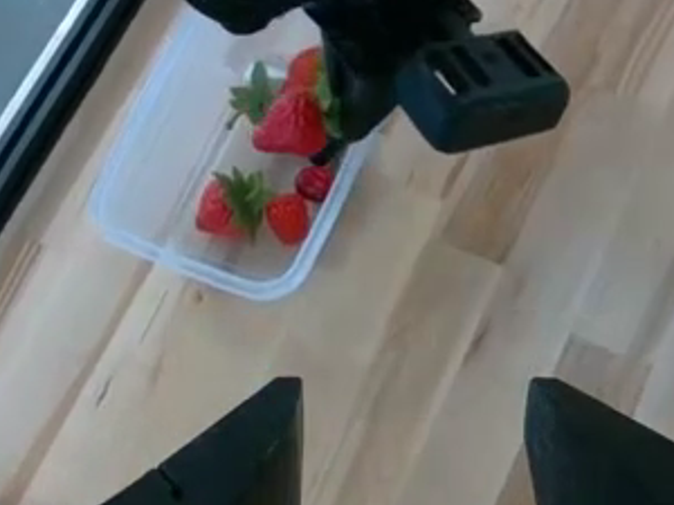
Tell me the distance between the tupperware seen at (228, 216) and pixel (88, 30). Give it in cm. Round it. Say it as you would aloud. Sixteen centimetres.
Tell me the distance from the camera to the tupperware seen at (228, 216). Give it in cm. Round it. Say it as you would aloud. Forty-one centimetres.
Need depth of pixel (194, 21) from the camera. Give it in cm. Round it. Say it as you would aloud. Forty-seven centimetres.
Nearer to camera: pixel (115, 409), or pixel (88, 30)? Pixel (115, 409).
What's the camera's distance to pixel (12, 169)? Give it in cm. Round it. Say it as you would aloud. Forty-three centimetres.
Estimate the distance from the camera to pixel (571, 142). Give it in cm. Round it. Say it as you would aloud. Forty-one centimetres.
